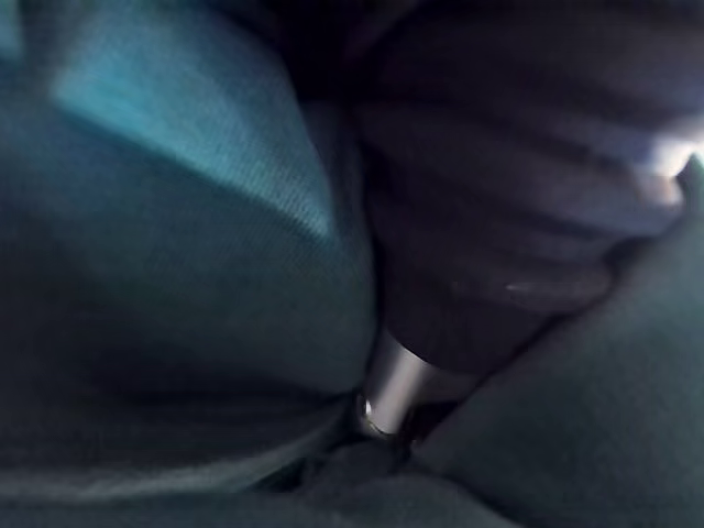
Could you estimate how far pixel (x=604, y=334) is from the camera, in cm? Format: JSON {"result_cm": 6.9}
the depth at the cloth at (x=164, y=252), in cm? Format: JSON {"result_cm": 6.6}
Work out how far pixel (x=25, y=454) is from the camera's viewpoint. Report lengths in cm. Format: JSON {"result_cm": 6.0}
